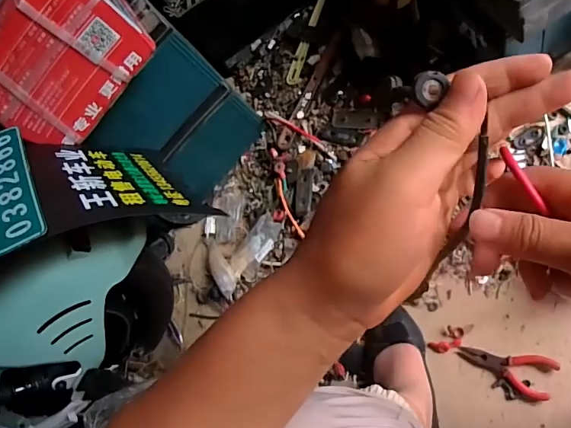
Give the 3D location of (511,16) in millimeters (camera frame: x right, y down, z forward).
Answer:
(260, -255, 499)

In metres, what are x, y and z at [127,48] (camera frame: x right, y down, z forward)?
(-0.212, -0.202, 0.543)

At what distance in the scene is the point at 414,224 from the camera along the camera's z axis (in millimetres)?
174

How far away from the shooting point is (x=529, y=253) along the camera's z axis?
18.5 cm

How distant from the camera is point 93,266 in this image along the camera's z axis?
22.45 inches

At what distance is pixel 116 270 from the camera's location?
586 millimetres

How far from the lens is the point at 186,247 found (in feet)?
2.963

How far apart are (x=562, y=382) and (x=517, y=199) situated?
1.621ft

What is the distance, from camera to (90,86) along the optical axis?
548 mm

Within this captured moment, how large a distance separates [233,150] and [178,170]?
0.123 m

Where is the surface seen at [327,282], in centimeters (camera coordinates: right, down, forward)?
(1.6, 2.7, 18.6)

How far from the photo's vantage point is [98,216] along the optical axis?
46.4cm

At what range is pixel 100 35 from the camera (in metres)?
0.506

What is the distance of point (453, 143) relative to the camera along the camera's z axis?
17.5 centimetres
